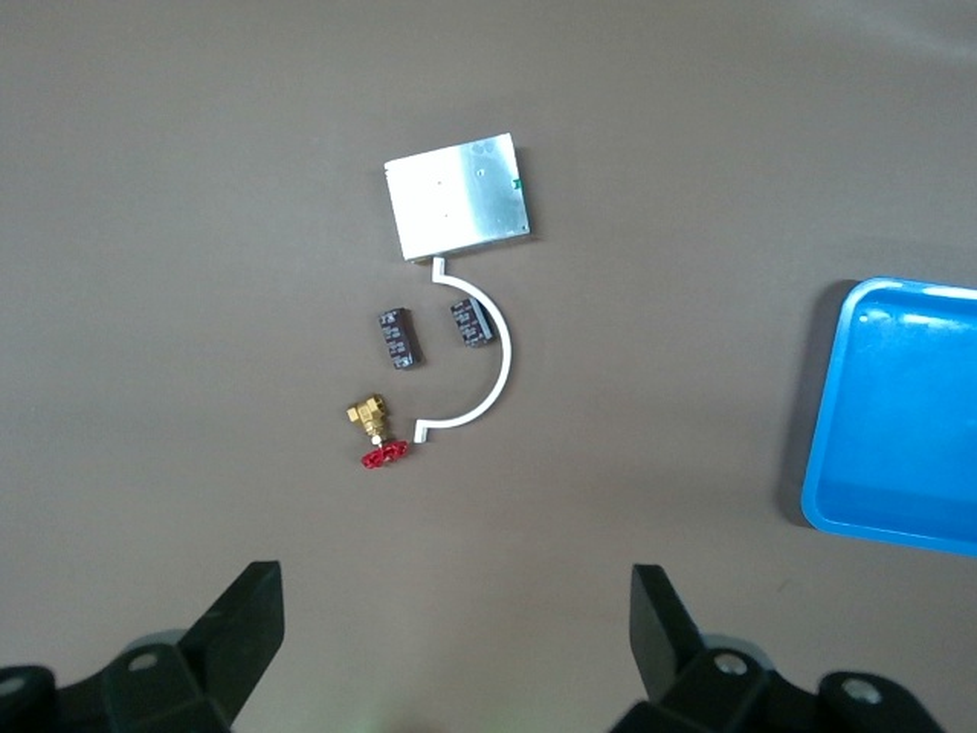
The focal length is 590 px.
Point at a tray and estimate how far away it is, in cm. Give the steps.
Location: (893, 451)
Edges: (886, 540), (923, 283)
Span in pixels = sqrt((923 - 886)^2 + (540 - 283)^2) = 260 px
True span: about 26.1 cm
Depth = focal length * true span / span in pixels = 590 * 26.1 / 260 = 59.2 cm
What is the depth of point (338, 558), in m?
0.68
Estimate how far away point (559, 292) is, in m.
0.63
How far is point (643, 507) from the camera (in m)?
0.65
